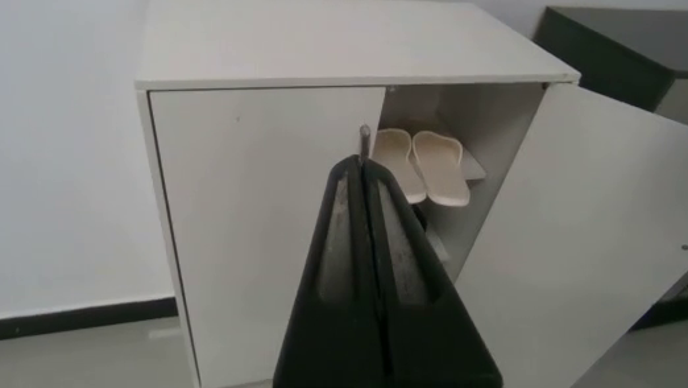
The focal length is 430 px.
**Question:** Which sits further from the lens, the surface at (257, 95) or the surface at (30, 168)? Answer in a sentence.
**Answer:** Between the surface at (30, 168) and the surface at (257, 95), the one lying at greater depth is the surface at (30, 168).

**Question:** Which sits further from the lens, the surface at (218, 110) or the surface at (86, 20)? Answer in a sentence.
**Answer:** Between the surface at (86, 20) and the surface at (218, 110), the one lying at greater depth is the surface at (86, 20).

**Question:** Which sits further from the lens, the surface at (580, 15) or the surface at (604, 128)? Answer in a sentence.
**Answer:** Between the surface at (604, 128) and the surface at (580, 15), the one lying at greater depth is the surface at (580, 15).

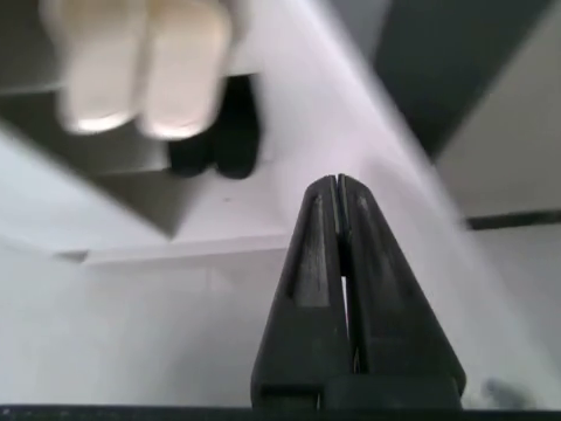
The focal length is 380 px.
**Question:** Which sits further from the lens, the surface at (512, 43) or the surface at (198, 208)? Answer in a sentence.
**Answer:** Between the surface at (198, 208) and the surface at (512, 43), the one lying at greater depth is the surface at (198, 208).

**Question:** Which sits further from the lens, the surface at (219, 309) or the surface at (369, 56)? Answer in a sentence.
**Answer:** Between the surface at (369, 56) and the surface at (219, 309), the one lying at greater depth is the surface at (219, 309).

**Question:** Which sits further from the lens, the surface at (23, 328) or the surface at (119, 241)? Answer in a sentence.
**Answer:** Between the surface at (119, 241) and the surface at (23, 328), the one lying at greater depth is the surface at (23, 328).

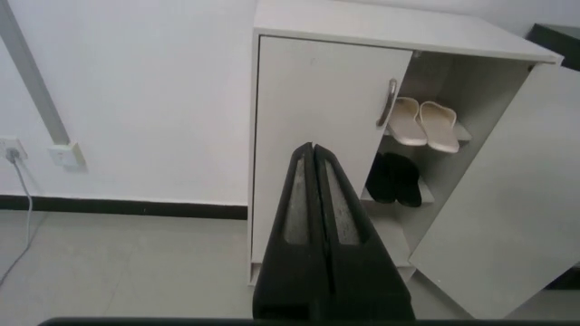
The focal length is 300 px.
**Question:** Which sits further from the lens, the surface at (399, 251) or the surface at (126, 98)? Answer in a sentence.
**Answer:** Between the surface at (126, 98) and the surface at (399, 251), the one lying at greater depth is the surface at (399, 251).

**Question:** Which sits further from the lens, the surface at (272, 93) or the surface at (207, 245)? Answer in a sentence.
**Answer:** Between the surface at (207, 245) and the surface at (272, 93), the one lying at greater depth is the surface at (207, 245).

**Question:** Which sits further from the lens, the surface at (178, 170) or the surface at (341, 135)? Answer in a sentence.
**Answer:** Between the surface at (341, 135) and the surface at (178, 170), the one lying at greater depth is the surface at (178, 170).

